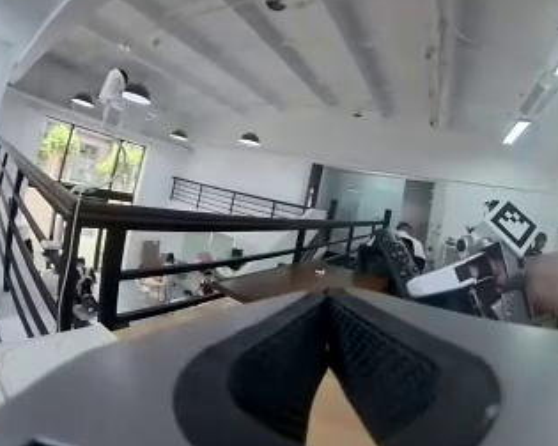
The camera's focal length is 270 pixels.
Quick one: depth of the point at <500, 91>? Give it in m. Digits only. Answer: 2.988
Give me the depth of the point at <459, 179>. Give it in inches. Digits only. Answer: 193.3
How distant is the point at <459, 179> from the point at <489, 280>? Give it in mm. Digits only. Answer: 5950
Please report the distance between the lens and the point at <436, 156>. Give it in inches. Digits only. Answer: 201.9
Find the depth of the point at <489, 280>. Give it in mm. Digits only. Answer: 270
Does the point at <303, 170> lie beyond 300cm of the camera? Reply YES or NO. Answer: YES
